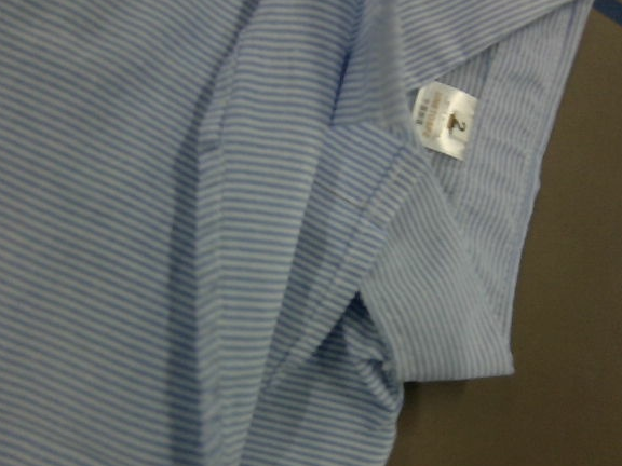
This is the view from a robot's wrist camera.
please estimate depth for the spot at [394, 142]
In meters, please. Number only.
0.168

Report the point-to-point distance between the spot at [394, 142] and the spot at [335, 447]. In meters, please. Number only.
0.103

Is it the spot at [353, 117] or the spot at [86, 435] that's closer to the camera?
spot at [86, 435]

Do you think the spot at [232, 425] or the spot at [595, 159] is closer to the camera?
spot at [232, 425]

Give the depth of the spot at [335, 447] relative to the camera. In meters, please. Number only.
0.163

